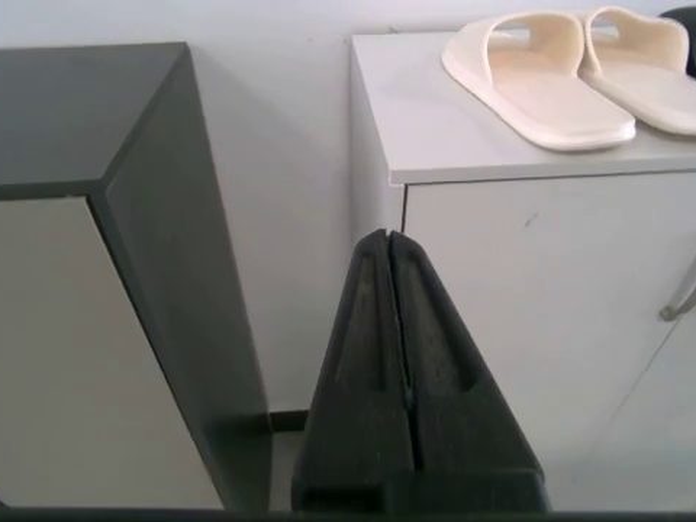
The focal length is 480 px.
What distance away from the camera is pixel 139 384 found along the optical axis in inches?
20.76

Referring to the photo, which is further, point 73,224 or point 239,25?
point 239,25

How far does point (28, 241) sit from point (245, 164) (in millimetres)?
345

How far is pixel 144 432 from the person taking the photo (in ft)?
1.900

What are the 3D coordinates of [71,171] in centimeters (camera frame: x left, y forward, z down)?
(22.4, 38.5, -7.2)

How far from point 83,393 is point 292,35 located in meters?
0.493

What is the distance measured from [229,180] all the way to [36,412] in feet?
1.254

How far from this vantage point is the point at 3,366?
0.476 m

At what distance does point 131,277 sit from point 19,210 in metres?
0.104

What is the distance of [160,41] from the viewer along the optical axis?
0.583 m

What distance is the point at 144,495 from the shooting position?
2.215 ft

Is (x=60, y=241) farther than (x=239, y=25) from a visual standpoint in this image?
No

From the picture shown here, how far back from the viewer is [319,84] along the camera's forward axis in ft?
2.121

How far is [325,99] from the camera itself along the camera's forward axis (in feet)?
2.168

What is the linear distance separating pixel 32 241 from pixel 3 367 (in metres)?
0.170

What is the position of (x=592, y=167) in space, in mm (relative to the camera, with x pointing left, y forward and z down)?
(-230, 444, -88)

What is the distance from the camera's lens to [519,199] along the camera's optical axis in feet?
1.503

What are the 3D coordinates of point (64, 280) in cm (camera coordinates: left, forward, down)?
(25.6, 42.7, 1.8)

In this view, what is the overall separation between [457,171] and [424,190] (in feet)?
0.111

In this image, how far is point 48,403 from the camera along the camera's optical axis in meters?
0.519
